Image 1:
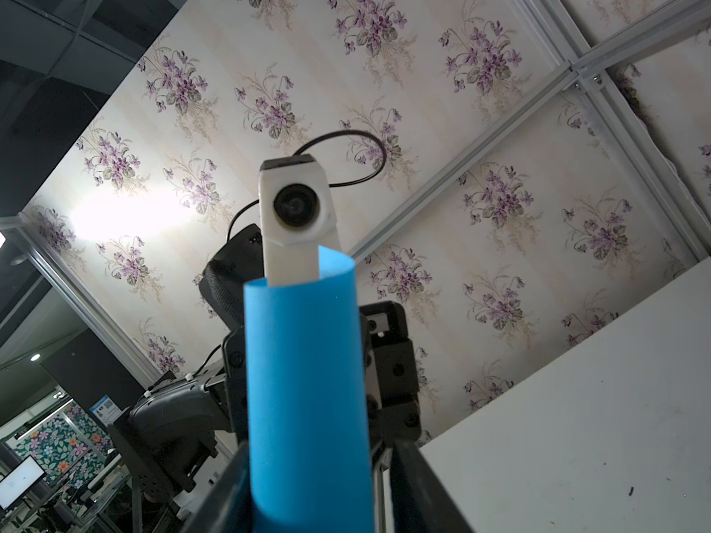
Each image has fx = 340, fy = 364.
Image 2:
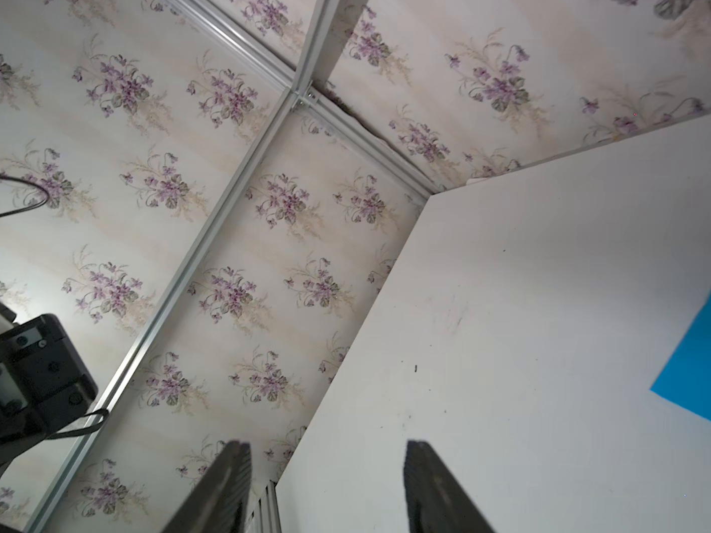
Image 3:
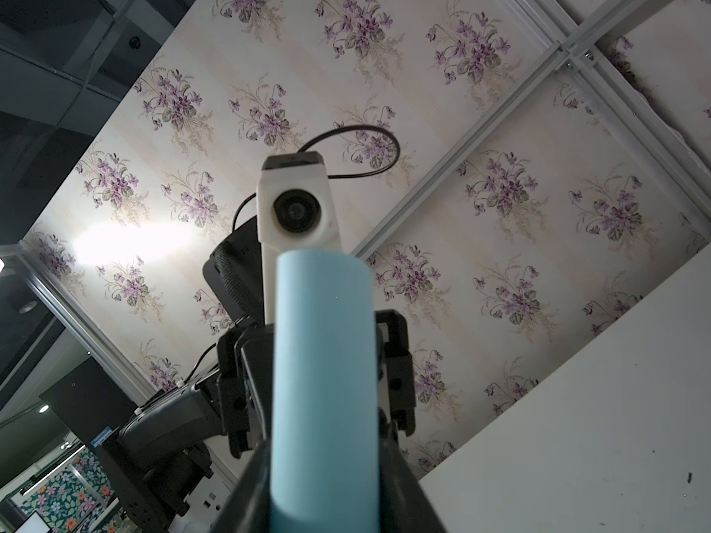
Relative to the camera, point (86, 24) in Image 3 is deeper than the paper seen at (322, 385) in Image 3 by 72 in.
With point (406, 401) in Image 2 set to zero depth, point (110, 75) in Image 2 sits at 5 in.
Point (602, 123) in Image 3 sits 25 in from the camera.
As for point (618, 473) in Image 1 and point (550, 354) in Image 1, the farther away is point (550, 354) in Image 1.
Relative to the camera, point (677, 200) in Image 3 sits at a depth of 26 in.
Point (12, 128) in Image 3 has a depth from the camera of 80 in.
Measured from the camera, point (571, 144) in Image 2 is 20 in away.
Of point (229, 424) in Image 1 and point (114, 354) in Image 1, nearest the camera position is point (229, 424) in Image 1.
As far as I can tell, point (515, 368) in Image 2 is 15 in from the camera.
